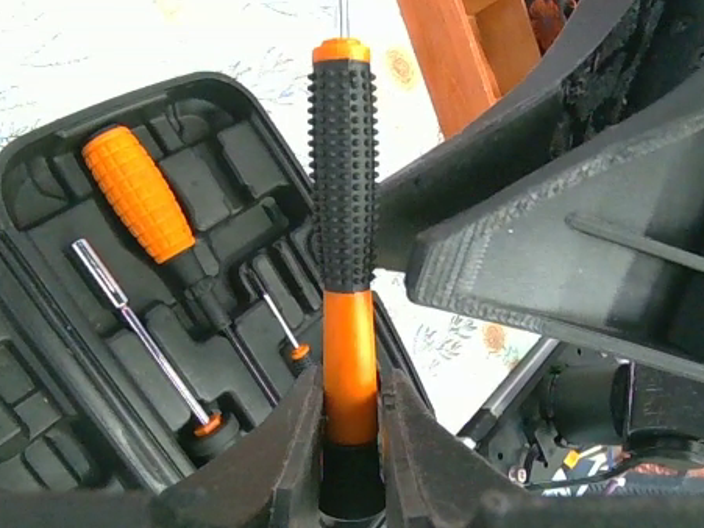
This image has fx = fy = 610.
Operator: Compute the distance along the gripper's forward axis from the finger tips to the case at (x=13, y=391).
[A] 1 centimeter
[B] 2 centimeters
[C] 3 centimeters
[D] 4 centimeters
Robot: D
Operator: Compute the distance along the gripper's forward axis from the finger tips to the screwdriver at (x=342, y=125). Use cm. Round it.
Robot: 1 centimeter
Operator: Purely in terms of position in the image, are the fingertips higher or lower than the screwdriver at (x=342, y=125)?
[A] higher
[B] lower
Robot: B
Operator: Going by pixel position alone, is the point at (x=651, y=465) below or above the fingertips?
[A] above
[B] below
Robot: B
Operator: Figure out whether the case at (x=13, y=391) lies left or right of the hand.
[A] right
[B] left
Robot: B
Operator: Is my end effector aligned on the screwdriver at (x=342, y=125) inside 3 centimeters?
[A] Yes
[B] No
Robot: B
